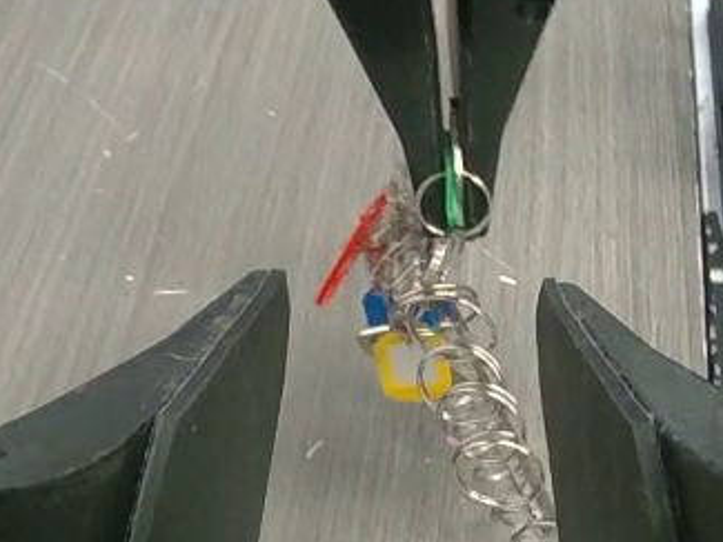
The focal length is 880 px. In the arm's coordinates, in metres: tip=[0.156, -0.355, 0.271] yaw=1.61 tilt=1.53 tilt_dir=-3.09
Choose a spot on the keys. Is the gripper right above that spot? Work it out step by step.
Keys: at (417, 305)
Where the gripper would land: (407, 291)
Error right in the picture ~ -0.006 m
Error up in the picture ~ 0.036 m
Picture right, in the arm's axes = (cos(yaw), sin(yaw)) = (cos(1.61), sin(1.61)) = (-0.039, 0.999)
Picture up, in the arm's axes = (-sin(yaw), cos(yaw)) = (-0.999, -0.039)
Move = error right * picture right + error up * picture up = -0.006 * (-0.039, 0.999) + 0.036 * (-0.999, -0.039) = (-0.036, -0.007) m
New position = tip + move = (0.156, -0.355) + (-0.036, -0.007) = (0.120, -0.362) m
Length of the move = sqrt((-0.036)**2 + (-0.007)**2) = 0.037 m
Lined up (within 0.02 m)? 0.037 >= 0.02, so no
